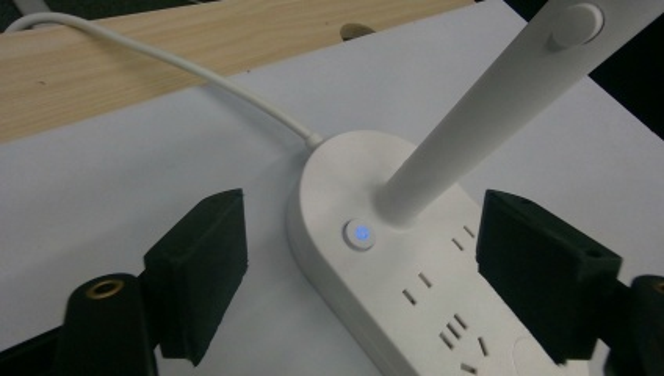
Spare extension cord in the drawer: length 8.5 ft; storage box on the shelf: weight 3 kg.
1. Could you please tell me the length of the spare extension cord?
8.5 ft
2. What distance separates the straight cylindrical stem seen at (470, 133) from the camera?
11.9 centimeters
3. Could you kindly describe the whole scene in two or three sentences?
A white device with outlet slots, a lit blue button and an upright stem rests on a white surface. A white cable runs from it across a light wooden area toward the upper left. Dark gripper fingers reach in from the left and right sides.
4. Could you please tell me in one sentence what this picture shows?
A white power strip with a cylindrical stem rising from it sits on a white surface, between two dark gripper fingers.
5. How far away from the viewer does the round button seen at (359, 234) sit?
16.0 centimeters
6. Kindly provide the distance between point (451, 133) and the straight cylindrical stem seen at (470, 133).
0.7 centimeters
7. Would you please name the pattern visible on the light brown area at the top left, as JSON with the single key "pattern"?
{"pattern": "wood grain"}
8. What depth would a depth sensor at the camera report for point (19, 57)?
20.9 centimeters
